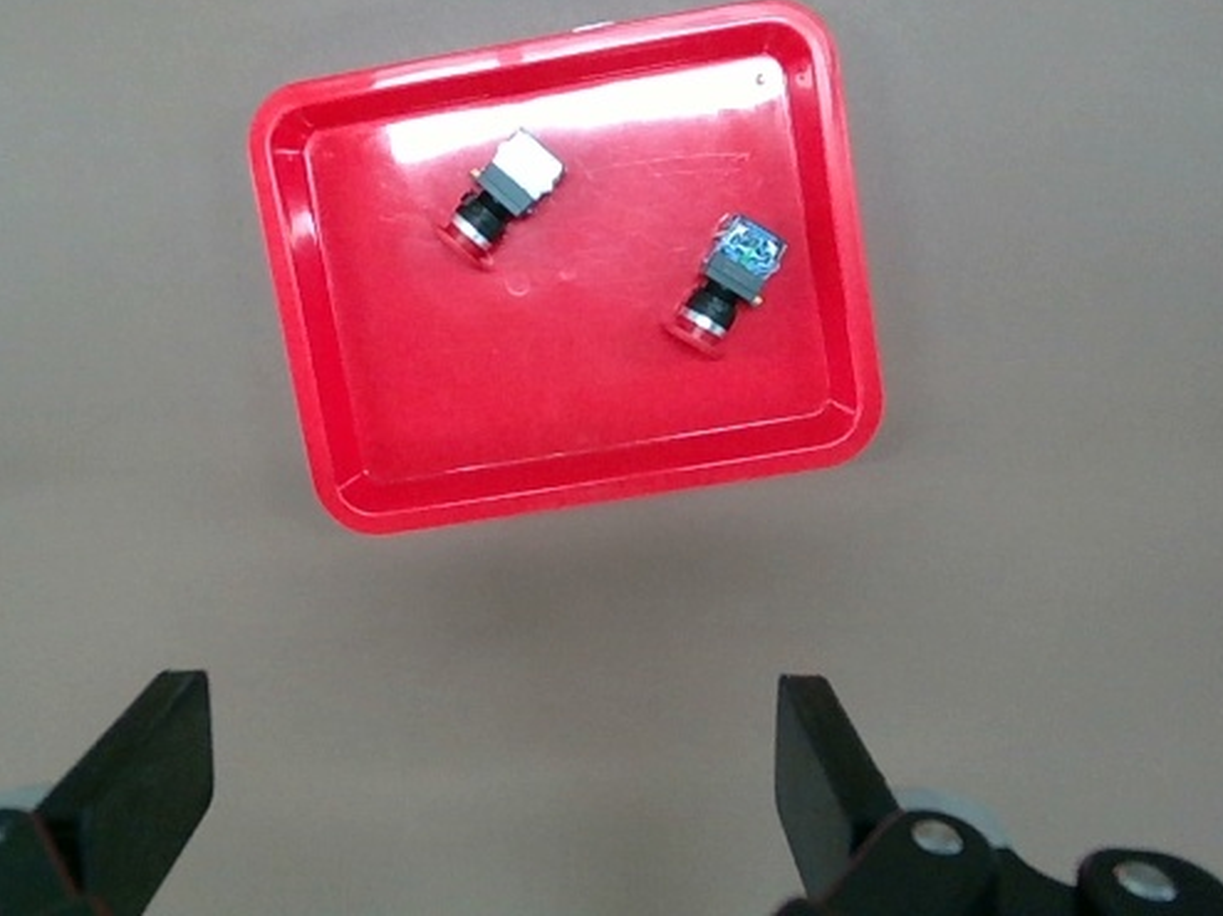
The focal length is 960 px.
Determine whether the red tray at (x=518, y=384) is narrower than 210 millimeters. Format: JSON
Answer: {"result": false}
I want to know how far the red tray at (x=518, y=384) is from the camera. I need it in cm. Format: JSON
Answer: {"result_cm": 57.6}
